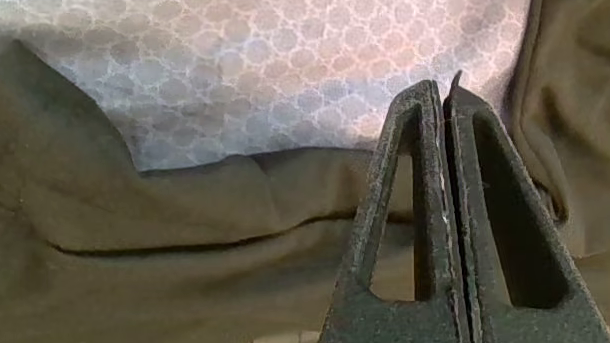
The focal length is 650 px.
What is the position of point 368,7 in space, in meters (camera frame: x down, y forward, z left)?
(-0.046, 0.179, -0.018)

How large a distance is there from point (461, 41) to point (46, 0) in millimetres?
116

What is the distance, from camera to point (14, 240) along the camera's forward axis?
16.3 centimetres

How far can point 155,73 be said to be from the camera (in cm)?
16.6

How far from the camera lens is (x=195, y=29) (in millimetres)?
163

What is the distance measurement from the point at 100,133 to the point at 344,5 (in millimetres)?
71

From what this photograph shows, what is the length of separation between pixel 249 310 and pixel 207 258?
0.095 feet

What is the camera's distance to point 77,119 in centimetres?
14.7

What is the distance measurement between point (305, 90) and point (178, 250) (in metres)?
0.055

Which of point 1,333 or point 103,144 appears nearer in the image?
point 103,144

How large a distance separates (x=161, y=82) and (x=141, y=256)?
4.4 centimetres

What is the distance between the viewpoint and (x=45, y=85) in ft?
0.480

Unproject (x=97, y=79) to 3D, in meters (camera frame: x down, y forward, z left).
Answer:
(-0.022, 0.160, 0.049)

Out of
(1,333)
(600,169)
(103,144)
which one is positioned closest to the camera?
(103,144)

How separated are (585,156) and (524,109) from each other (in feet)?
0.141

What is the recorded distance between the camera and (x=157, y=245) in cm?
17.1

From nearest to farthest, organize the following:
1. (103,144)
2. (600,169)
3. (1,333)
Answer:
(103,144) → (1,333) → (600,169)

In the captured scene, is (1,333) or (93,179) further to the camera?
(1,333)

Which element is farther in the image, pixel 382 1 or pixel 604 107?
pixel 604 107

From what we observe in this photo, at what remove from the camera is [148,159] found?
17.9 centimetres

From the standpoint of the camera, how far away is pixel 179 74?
16.8cm

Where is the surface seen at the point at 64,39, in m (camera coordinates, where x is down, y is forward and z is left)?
(-0.030, 0.151, 0.053)

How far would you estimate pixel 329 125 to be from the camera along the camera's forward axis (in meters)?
0.194
